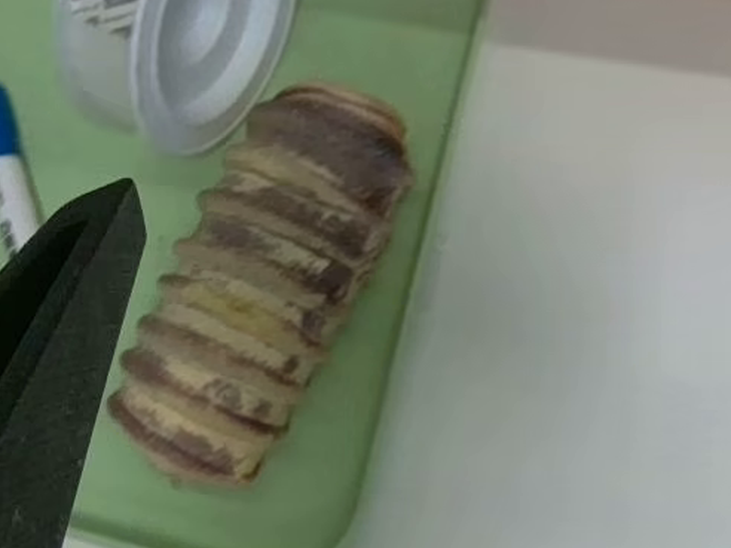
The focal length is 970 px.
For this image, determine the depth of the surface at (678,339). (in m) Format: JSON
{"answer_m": 0.346}
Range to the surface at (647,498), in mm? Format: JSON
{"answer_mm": 333}
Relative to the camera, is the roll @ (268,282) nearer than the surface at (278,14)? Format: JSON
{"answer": true}
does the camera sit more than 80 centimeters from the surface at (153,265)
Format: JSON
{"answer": false}
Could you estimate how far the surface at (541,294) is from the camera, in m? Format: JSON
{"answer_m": 0.360}
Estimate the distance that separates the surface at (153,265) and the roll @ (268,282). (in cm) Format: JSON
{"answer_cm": 7.6}
